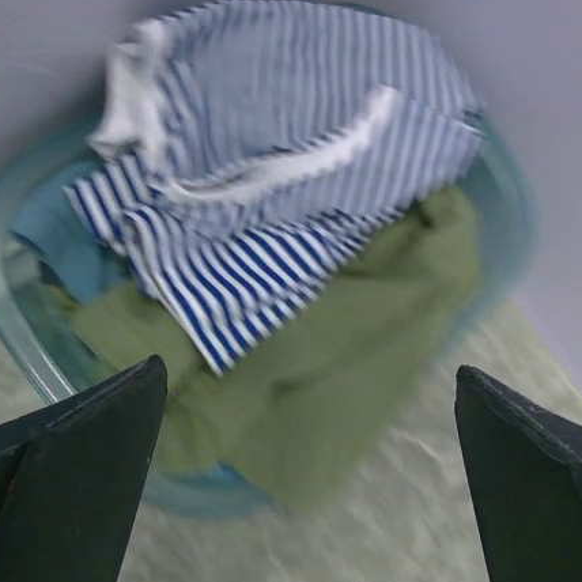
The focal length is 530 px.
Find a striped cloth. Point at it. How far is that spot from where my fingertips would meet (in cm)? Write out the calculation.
Where the fingertips would meet: pixel (308, 375), depth ≈ 14.9 cm
Striped cloth: pixel (269, 131), depth ≈ 33.7 cm
Ahead = object depth − fingertip depth = 33.7 − 14.9 = 18.8 cm
Right of the fingertips ≈ -3.2 cm
Down from the fingertips ≈ -13.2 cm
Distance = √(ahead² + right² + down²) = √(18.8² + (-3.2)² + (-13.2)²) = 23.2 cm
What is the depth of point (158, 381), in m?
0.14
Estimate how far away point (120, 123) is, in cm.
30.4
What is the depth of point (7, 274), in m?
0.29
